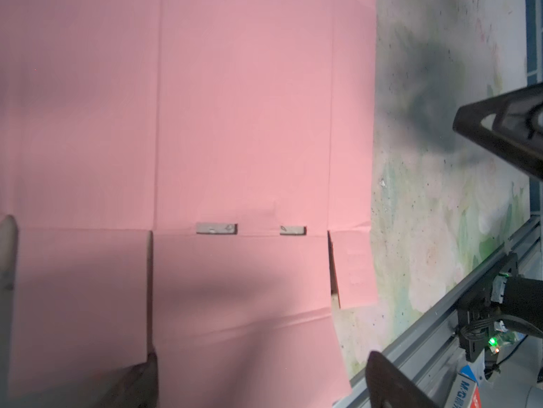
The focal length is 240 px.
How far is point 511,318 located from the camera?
0.917ft

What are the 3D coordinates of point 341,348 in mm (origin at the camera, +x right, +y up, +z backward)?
(47, -92, -156)

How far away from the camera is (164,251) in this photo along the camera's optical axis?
0.303ft

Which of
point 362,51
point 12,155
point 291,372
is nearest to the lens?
point 12,155

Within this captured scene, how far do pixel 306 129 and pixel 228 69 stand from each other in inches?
2.00

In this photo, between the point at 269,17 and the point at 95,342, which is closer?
the point at 95,342

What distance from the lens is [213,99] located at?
0.356 ft

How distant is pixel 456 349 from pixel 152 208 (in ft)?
1.108

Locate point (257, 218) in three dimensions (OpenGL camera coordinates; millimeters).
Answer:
(-8, -8, -118)

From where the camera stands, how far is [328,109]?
0.496 ft

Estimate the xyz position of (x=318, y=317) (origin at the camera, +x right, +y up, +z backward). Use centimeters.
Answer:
(2.7, -6.2, -13.5)

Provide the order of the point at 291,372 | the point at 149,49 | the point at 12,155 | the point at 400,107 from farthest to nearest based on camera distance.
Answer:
1. the point at 400,107
2. the point at 291,372
3. the point at 149,49
4. the point at 12,155

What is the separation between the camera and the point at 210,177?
10.5 centimetres

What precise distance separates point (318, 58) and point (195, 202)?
4.29 inches

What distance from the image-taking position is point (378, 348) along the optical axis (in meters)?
0.181

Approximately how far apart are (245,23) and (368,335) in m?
0.199

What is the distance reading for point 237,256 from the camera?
11.0 centimetres

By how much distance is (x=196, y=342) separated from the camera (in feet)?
0.312

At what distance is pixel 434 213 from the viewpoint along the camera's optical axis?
24.1 centimetres

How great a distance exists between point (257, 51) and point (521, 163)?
7.46 inches

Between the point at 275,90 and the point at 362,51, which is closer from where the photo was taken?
the point at 275,90

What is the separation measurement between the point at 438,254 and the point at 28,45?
31.3cm

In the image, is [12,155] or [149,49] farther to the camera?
[149,49]
